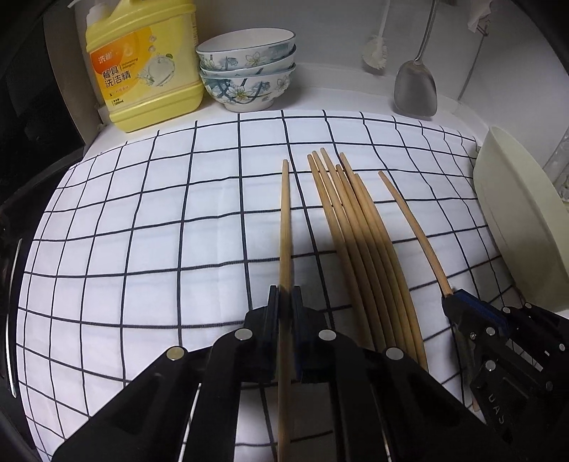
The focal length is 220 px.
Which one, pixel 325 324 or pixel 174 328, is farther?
pixel 174 328

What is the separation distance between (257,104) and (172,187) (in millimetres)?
141

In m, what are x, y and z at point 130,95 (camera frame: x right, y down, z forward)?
(-0.188, -0.174, 0.173)

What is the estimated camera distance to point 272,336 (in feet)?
0.261

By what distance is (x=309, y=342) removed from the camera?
3.04 inches

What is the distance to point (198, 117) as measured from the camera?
235 mm

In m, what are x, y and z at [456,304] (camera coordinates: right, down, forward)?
(0.119, 0.046, 0.112)

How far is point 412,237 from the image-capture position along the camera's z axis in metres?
0.157

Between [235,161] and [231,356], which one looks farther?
[235,161]

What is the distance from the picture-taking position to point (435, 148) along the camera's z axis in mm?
223

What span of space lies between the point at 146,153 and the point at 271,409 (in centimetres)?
24.6

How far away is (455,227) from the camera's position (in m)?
0.165

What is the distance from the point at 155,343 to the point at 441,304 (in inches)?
7.93

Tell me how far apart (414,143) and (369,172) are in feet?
0.334

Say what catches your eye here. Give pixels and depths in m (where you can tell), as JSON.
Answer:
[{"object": "white checked cloth", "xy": [149, 227], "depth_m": 0.148}, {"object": "yellow dish-soap jug", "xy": [146, 67]}, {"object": "hanging brush", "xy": [375, 53]}, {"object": "metal spatula", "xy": [414, 89], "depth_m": 0.229}]

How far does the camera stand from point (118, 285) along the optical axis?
0.405 feet

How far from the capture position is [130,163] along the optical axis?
0.177 metres

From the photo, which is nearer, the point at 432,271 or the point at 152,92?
the point at 432,271
